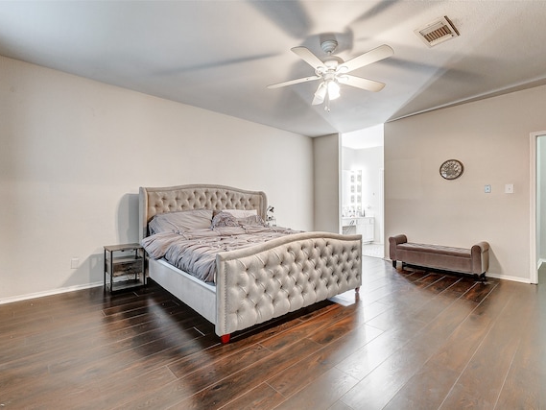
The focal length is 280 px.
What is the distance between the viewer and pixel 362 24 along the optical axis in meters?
2.38

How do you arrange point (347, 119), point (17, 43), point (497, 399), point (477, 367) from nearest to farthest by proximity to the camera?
point (497, 399) → point (477, 367) → point (17, 43) → point (347, 119)

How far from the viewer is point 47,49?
2818 millimetres

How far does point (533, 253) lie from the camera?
385cm

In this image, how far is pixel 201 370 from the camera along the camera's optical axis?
6.19 ft

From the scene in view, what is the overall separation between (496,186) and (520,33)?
91.7 inches

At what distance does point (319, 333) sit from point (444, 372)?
926mm

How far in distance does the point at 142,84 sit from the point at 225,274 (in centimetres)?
295

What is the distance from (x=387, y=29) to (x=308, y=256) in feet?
7.24

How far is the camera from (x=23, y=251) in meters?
3.10

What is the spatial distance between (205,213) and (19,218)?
7.13 ft

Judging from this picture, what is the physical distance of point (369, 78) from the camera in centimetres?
342

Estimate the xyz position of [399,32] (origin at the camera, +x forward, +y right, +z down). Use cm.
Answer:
(250, 114, -155)

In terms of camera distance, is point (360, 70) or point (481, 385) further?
point (360, 70)

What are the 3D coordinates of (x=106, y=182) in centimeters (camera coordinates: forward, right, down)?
(367, -224, -29)

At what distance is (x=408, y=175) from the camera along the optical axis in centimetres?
507

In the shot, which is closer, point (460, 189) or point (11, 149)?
point (11, 149)

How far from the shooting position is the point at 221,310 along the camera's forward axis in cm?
217

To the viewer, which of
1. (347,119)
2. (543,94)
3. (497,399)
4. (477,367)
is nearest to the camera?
(497,399)

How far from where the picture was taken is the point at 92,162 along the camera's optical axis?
11.7 feet

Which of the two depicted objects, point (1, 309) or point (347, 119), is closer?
point (1, 309)

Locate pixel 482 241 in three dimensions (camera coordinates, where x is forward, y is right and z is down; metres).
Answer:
(4.27, 3.21, 0.56)

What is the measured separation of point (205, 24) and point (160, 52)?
739mm
